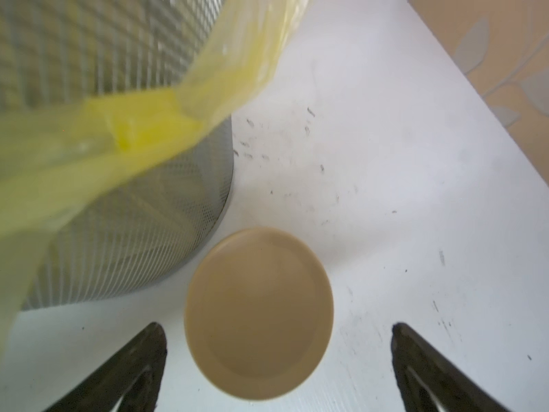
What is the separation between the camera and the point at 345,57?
0.294 metres

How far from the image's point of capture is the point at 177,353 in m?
0.180

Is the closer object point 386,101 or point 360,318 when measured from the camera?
point 360,318

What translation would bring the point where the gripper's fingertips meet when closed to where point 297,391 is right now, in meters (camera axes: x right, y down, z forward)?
(0.016, 0.085, 0.083)

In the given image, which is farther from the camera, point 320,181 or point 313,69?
point 313,69

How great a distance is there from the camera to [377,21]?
322 mm

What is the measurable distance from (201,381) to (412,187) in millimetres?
259

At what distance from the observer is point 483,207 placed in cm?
24.4

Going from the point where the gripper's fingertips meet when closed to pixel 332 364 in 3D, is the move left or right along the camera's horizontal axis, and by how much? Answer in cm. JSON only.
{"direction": "right", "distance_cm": 4.5}

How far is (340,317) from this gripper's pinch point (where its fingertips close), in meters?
0.123

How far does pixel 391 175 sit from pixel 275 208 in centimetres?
13.2

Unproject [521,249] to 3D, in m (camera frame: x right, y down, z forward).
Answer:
(0.257, 0.042, 0.234)

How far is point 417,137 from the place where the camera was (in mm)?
264

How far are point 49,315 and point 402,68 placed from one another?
438 millimetres

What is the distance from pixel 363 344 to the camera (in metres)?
0.193

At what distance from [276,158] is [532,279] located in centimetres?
28.1

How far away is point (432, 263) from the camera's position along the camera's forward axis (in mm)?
220

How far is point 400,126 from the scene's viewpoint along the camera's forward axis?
0.879ft

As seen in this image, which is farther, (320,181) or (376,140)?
(376,140)

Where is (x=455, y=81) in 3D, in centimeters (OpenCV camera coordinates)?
(24.0, -15.5, 29.9)

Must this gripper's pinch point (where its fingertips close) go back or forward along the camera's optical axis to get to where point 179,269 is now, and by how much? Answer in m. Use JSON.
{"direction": "forward", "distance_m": 0.103}

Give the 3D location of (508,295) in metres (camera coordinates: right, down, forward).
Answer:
(0.227, 0.081, 0.217)

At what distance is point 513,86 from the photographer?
1.015ft

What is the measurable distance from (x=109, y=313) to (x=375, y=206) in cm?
25.1

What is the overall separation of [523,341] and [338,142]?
0.806 ft
